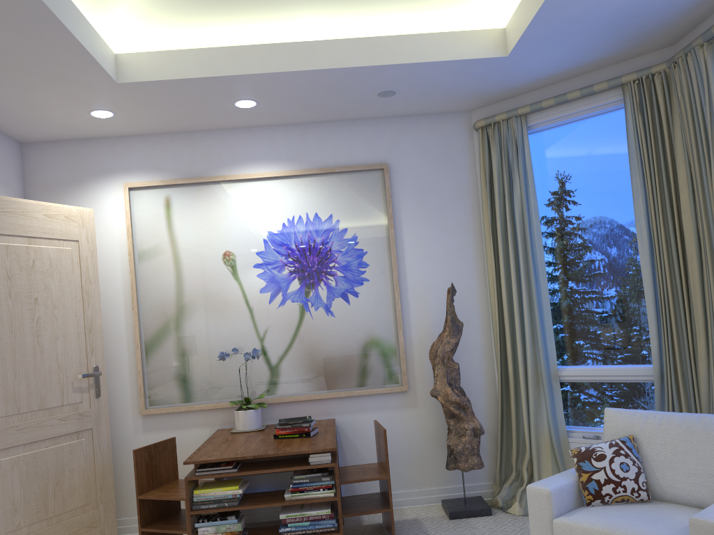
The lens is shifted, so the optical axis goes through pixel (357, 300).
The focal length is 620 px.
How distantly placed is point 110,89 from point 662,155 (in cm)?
288

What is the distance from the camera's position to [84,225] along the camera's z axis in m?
3.68

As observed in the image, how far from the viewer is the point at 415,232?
13.1ft

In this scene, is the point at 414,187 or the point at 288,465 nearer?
the point at 288,465

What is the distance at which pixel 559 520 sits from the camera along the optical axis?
2493mm

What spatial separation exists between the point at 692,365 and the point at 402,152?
2.09 m

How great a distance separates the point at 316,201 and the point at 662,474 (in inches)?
97.2

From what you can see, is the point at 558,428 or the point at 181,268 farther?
the point at 181,268

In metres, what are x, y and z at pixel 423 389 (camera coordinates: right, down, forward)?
(0.43, 0.57, 3.95)

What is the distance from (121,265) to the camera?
3.90 meters

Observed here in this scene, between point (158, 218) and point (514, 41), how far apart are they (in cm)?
234

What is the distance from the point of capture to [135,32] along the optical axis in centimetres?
315

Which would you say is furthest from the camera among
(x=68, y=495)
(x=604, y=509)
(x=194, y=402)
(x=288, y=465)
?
(x=194, y=402)

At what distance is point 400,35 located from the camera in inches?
125

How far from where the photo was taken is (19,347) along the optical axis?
128 inches

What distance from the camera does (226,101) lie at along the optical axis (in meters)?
3.48

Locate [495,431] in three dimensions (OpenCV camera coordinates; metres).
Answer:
(0.89, 0.84, 3.96)

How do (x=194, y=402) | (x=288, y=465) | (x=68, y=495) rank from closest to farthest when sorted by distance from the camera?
(x=288, y=465) → (x=68, y=495) → (x=194, y=402)

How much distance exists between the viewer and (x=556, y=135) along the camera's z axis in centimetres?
373

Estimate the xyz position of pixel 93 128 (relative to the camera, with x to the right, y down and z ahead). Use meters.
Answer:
(-1.60, -1.04, 3.73)

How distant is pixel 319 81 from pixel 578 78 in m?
1.50

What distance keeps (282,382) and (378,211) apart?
1251mm
